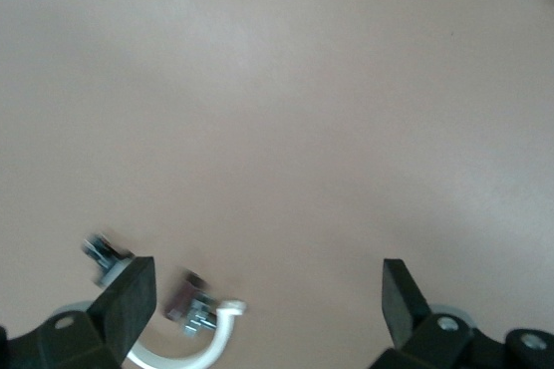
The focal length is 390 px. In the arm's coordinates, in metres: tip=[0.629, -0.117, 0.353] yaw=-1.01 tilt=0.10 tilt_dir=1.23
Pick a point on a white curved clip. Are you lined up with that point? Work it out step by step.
White curved clip: pixel (228, 309)
Spot straight below the gripper: (302, 177)
Error right in the image: about -0.102 m
Error up in the image: about -0.175 m
Image right, in the arm's axes = (cos(yaw), sin(yaw)) = (cos(-1.01), sin(-1.01)) = (0.532, -0.847)
Image up, in the arm's axes = (-sin(yaw), cos(yaw)) = (0.847, 0.532)
Move = error right * image right + error up * image up = -0.102 * (0.532, -0.847) + (-0.175) * (0.847, 0.532) = (-0.202, -0.007) m
Goal = tip + move = (0.629, -0.117) + (-0.202, -0.007) = (0.427, -0.124) m
Length of the move = sqrt((-0.202)^2 + (-0.007)^2) = 0.202 m
Lined up (within 0.02 m)? 0.202 >= 0.02, so no
